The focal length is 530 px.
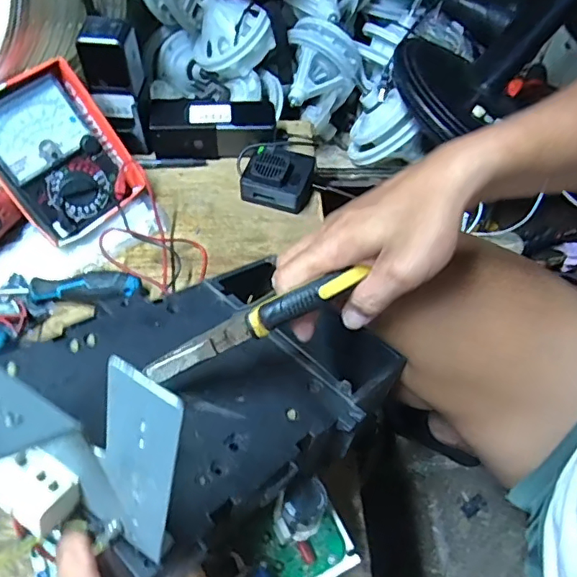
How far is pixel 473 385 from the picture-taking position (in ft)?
1.49

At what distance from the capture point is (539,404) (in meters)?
0.45

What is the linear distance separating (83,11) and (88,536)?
0.60 metres

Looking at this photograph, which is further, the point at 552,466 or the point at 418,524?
the point at 418,524

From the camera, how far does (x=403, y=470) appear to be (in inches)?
31.72

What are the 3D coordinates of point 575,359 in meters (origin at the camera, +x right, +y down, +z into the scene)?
(0.243, 0.060, 0.445)

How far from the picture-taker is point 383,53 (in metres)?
0.86

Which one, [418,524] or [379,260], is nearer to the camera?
[379,260]

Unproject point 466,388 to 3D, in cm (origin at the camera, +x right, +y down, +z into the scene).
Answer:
(15.4, 8.6, 45.6)

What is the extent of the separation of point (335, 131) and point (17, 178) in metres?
0.55

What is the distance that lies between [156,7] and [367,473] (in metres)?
0.79

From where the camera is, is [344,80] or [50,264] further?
[344,80]

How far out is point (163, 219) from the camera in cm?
63.5

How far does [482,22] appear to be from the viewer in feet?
3.29

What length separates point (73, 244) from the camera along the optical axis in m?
0.59

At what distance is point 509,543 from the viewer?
2.461ft

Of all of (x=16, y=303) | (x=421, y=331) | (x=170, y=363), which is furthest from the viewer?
(x=16, y=303)

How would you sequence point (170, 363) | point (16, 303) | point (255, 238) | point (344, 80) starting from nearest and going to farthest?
point (170, 363)
point (16, 303)
point (255, 238)
point (344, 80)

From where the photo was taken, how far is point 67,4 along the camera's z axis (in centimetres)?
59.8

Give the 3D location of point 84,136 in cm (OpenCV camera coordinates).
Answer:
(-22.4, -16.7, 57.6)

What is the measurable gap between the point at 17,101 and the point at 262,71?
0.43 m

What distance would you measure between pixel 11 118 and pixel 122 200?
0.14 meters

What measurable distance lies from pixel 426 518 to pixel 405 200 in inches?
24.05
